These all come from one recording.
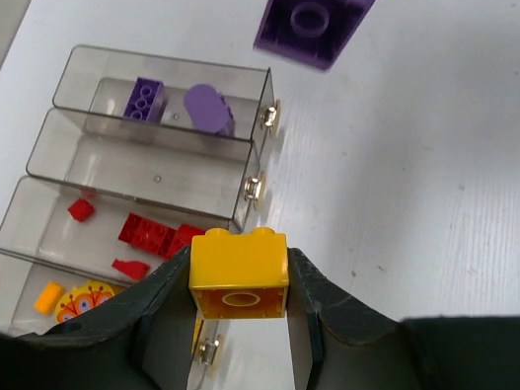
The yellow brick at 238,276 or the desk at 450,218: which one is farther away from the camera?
The desk.

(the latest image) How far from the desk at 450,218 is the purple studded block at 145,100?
14.0 inches.

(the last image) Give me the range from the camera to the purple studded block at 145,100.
17.6 inches.

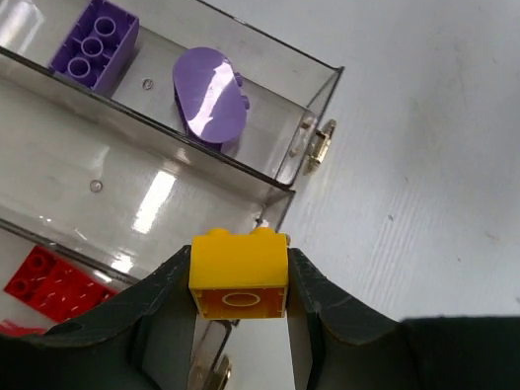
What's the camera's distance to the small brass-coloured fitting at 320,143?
9.6 inches.

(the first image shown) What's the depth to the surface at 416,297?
14.7 inches.

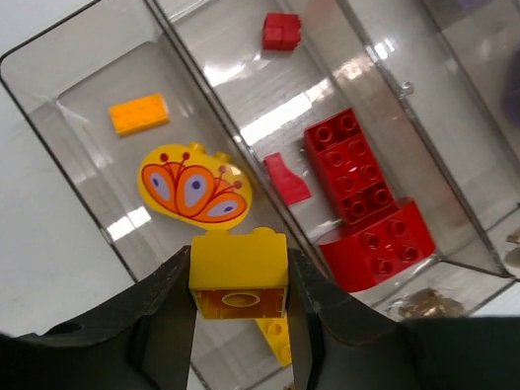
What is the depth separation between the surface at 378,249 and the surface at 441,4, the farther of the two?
1.3 inches.

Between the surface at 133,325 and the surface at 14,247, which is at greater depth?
The surface at 14,247.

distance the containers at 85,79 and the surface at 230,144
3.8 inches.

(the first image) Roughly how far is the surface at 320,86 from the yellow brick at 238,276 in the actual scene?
14.7 inches.

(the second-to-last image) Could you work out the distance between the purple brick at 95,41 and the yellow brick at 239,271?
7.9 inches.

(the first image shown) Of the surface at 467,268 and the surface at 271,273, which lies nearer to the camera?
The surface at 271,273.

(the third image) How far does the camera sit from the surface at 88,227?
9.3 inches.

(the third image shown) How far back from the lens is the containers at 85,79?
9.4 inches.

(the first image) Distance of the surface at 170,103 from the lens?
18.4 inches.

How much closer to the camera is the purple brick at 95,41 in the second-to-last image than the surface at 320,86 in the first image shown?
8.0 inches.

